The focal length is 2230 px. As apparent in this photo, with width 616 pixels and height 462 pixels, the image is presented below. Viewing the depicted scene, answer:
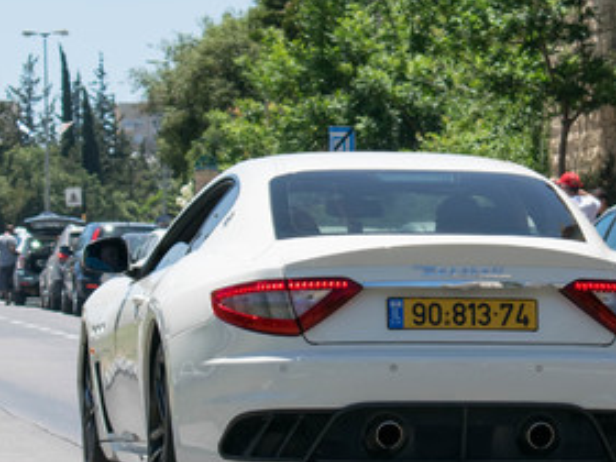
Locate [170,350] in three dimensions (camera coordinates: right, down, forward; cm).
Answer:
(-53, 46, 855)

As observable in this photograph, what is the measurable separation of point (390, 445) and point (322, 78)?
3727 cm

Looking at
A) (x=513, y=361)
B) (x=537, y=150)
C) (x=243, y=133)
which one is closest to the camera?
(x=513, y=361)

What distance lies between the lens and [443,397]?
816 centimetres

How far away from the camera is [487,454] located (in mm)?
8293

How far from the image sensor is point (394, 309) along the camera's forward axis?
8.22m

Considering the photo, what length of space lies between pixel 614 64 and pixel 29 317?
34.9 ft

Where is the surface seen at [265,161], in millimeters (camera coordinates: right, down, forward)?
(-179, -290, 9357)

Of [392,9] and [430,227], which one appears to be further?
[392,9]

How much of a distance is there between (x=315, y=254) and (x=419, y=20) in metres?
34.3

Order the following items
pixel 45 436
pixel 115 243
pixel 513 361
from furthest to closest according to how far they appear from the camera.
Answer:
pixel 45 436 > pixel 115 243 > pixel 513 361

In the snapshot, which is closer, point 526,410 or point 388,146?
point 526,410

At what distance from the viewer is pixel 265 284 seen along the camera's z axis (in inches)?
325

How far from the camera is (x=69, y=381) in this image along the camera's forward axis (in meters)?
19.8

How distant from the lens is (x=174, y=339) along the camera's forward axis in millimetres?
8535

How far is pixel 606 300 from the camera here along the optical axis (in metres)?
8.37

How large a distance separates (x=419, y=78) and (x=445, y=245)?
3432 cm

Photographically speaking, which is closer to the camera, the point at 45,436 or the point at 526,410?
the point at 526,410

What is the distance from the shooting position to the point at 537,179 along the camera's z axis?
9.19 metres

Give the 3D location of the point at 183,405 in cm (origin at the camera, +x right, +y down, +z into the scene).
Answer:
(-47, 66, 840)

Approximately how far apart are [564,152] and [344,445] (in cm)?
2953

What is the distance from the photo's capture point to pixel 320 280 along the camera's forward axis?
8206 mm

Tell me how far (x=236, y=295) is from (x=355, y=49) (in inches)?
1406
